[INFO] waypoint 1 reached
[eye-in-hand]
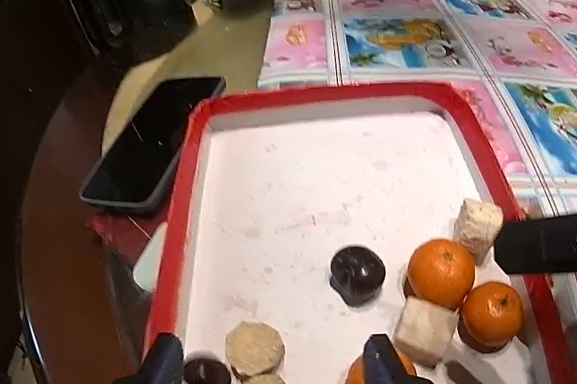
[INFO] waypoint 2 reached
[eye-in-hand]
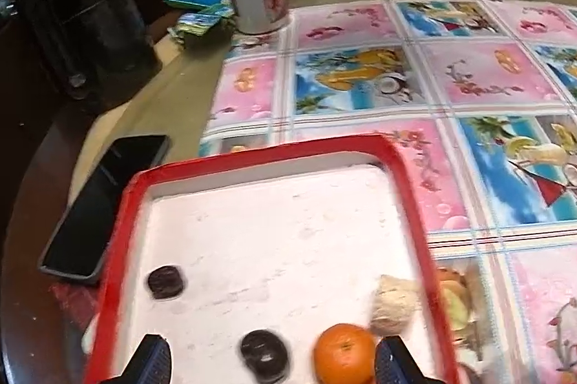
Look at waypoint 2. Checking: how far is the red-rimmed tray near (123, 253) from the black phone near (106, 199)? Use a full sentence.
The segment joining the red-rimmed tray near (123, 253) and the black phone near (106, 199) has a length of 91 mm.
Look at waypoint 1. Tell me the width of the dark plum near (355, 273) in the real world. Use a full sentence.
Side to side, the width of the dark plum near (355, 273) is about 29 mm.
